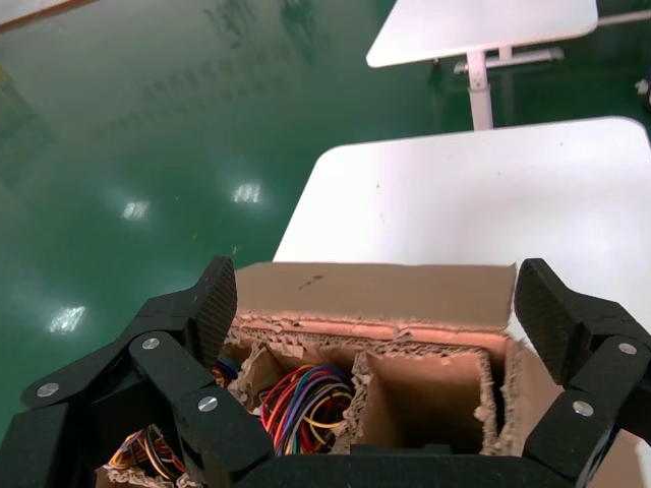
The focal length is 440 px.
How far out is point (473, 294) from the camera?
0.28 metres

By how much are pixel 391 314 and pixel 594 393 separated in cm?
18.2

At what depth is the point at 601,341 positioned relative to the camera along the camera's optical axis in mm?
108

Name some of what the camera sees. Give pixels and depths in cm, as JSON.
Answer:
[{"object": "coil", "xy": [313, 408], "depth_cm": 25.7}]

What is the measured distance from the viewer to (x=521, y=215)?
634 millimetres

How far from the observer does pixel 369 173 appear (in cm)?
79.0

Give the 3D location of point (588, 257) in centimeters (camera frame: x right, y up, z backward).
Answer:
(34.2, -1.8, -55.2)

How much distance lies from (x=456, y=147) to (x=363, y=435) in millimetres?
634

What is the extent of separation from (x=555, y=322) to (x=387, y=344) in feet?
0.48

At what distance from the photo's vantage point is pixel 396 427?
0.30 meters

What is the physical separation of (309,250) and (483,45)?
0.69 m

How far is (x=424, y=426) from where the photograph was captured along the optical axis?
319mm

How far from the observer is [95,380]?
99mm

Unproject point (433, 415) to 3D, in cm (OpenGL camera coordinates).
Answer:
(7.6, -12.0, -30.3)

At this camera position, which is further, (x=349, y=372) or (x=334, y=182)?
(x=334, y=182)

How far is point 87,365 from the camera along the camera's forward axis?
0.10m

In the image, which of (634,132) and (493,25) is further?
(493,25)

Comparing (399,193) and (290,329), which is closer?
(290,329)
